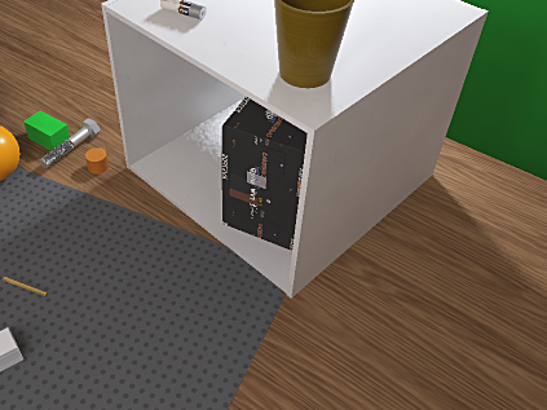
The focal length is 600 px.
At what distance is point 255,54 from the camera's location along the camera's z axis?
1.935 ft

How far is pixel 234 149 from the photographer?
0.654 m

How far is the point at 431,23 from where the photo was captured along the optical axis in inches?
25.46

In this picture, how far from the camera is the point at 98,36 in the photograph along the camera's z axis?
1.050 metres

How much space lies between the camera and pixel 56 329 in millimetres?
640

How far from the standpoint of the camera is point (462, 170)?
2.815 feet

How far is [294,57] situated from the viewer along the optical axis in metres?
0.531

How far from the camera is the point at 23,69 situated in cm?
97.0

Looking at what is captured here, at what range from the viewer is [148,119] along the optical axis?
79.3 centimetres

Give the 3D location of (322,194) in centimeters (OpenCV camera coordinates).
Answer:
(4.7, -1.1, 59.9)
